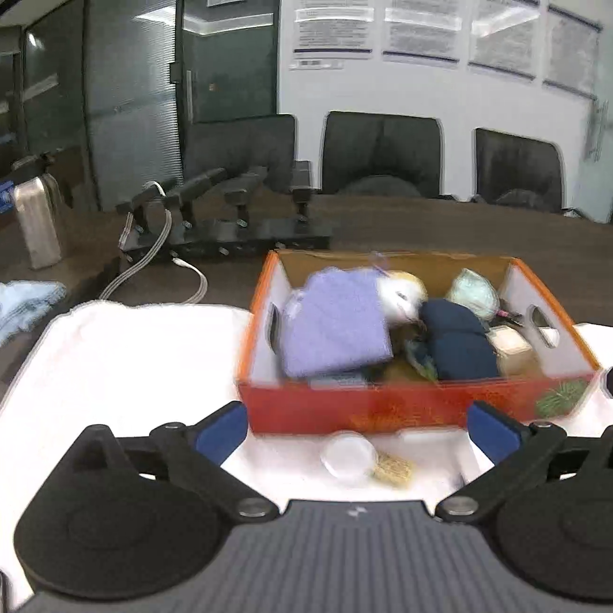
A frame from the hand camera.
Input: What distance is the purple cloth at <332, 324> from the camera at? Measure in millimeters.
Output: It's 320 mm away.
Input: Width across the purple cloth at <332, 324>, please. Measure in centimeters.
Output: That'd be about 9.9 cm.
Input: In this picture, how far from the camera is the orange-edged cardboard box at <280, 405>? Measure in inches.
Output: Roughly 10.2 in from the viewpoint.
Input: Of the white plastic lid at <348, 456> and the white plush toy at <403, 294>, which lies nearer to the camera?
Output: Closer: the white plastic lid
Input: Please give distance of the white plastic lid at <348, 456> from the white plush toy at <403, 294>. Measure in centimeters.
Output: It comes to 15.9 cm.
